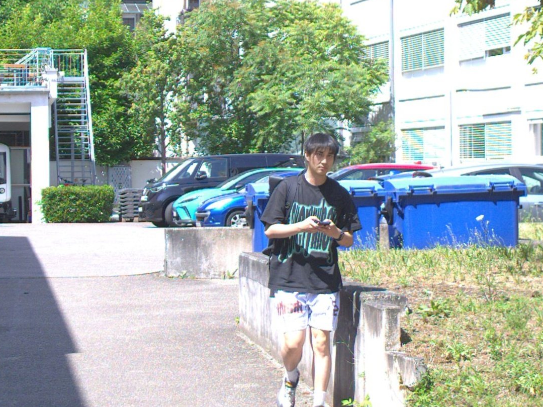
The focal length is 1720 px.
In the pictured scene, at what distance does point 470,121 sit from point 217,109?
8.84m

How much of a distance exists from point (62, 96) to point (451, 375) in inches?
1672

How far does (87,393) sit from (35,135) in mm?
50629

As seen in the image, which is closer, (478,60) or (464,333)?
(464,333)

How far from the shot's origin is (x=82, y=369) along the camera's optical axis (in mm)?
13302

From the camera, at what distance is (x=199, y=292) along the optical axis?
2079 centimetres

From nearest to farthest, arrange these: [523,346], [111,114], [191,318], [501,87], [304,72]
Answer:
[523,346], [191,318], [501,87], [304,72], [111,114]

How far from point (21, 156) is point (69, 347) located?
126ft

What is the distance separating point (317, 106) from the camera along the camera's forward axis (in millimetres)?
55957

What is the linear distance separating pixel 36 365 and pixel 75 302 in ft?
19.8

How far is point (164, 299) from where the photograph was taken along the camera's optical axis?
1980 centimetres

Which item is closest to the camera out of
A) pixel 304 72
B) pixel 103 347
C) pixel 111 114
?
pixel 103 347

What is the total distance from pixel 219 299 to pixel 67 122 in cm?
3785

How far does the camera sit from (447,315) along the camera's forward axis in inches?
395

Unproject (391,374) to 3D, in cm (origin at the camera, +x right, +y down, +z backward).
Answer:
(66, 94, -959)

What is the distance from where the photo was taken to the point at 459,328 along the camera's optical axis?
9942mm

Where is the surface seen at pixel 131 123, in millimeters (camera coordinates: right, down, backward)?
(-5030, -2873, -61884)

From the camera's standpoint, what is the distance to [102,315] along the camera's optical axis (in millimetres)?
18233

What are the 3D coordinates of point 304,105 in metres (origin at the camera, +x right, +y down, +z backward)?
(1.14, -3.40, -60.01)

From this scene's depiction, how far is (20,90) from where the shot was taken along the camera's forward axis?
1989 inches

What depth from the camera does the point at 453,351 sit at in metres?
9.55

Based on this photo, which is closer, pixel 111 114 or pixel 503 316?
pixel 503 316

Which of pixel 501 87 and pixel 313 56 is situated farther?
pixel 313 56
